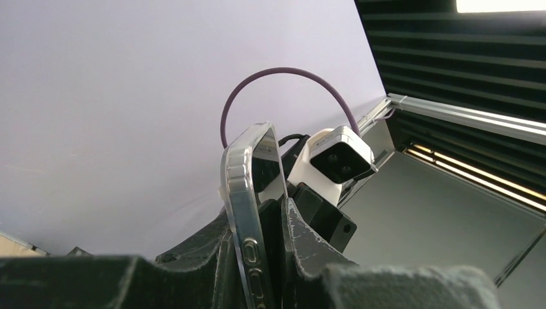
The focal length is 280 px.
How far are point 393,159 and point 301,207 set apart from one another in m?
3.56

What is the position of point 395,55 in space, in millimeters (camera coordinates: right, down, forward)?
(1136, -983, 2654)

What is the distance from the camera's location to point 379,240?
2815 mm

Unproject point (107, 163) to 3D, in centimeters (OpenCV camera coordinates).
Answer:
(-37.4, 1.5, 60.6)

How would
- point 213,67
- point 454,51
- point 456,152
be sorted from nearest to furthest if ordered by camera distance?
point 213,67, point 454,51, point 456,152

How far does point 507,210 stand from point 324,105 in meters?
2.78

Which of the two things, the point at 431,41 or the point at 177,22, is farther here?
the point at 431,41

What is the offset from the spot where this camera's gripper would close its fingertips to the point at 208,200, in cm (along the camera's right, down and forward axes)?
(-17.9, 9.5, 60.6)

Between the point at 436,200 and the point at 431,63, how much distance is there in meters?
1.41

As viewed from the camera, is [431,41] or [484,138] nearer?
[431,41]

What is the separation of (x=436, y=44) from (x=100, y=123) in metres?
2.47

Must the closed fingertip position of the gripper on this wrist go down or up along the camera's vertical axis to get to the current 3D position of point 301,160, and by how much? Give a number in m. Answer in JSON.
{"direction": "up", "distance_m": 0.021}

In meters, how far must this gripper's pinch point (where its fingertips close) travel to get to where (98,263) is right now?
0.12

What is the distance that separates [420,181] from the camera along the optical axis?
312.3 cm

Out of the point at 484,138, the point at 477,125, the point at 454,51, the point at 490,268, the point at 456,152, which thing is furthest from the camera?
the point at 456,152

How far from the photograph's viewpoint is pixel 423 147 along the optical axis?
10.630 ft

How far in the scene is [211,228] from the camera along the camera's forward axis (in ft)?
0.32

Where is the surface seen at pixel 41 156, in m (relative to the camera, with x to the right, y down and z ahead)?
(-0.471, -0.002, 0.546)

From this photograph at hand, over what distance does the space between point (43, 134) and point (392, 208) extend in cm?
306.5

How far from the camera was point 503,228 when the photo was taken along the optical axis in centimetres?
248.1

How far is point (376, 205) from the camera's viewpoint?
122.32 inches

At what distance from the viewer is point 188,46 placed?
23.23 inches

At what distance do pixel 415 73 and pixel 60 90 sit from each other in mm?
2775

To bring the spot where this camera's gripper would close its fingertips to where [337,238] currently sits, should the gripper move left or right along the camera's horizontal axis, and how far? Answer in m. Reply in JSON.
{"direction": "right", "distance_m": 0.059}

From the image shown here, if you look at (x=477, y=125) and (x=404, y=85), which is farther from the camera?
(x=404, y=85)

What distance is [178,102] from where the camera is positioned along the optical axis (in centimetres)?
62.4

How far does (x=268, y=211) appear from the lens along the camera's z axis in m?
0.12
